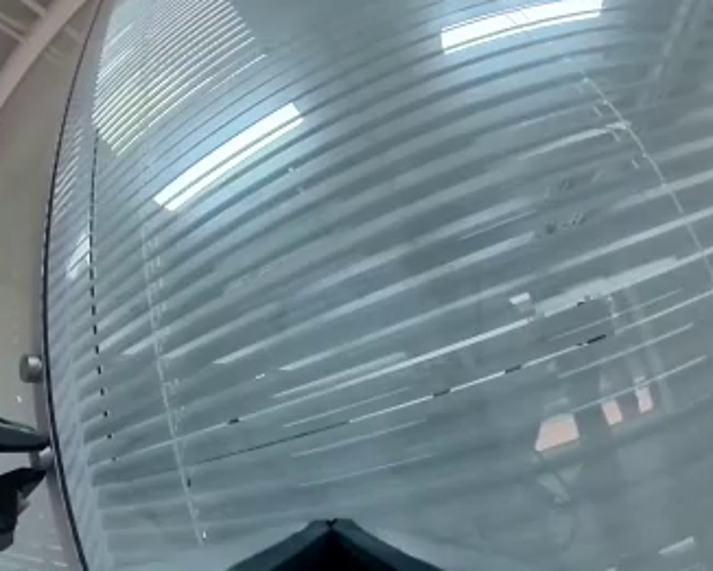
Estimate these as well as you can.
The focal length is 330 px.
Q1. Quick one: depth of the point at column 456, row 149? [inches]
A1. 7.7 inches.

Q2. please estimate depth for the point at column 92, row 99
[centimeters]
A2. 38.6 centimeters.

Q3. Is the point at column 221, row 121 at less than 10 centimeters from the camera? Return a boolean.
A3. False

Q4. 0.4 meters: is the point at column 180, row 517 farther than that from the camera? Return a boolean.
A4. False

